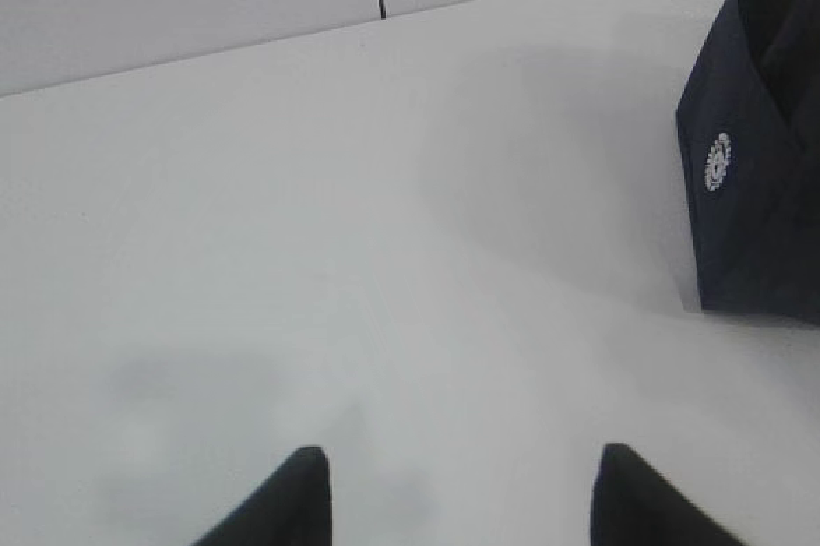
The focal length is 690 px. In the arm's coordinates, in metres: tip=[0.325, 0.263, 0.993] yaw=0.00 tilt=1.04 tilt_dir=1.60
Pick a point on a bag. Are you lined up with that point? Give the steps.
Bag: pixel (803, 168)
Spot straight below the gripper: below the picture
Offset right in the picture ≈ 0.167 m
Offset up in the picture ≈ 0.221 m
Picture right, in the arm's axes = (cos(yaw), sin(yaw)) = (cos(0.00), sin(0.00)) = (1.000, 0.000)
Picture up, in the arm's axes = (-sin(yaw), cos(yaw)) = (0.000, 1.000)
Move = offset right * picture right + offset up * picture up = 0.167 * (1.000, 0.000) + 0.221 * (0.000, 1.000) = (0.167, 0.221) m
Goal = tip + move = (0.325, 0.263) + (0.167, 0.221) = (0.492, 0.484) m
Distance to move = sqrt(0.167^2 + 0.221^2) = 0.277 m
Lined up (within 0.02 m)? 0.277 >= 0.02, so no
